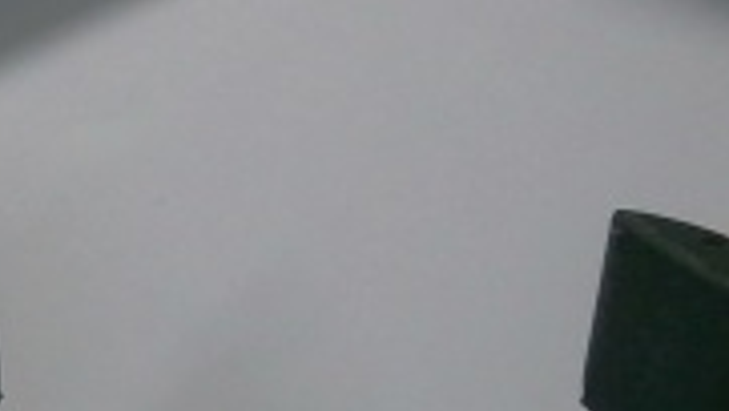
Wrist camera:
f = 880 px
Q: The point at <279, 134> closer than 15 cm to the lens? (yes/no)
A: No.
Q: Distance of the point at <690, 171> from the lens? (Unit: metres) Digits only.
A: 0.292
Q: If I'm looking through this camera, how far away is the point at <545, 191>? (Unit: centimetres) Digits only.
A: 27.2
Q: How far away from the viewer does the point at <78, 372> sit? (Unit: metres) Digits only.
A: 0.195
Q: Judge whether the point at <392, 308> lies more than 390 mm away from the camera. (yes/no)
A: No.
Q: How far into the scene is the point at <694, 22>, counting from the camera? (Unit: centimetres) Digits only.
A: 34.7
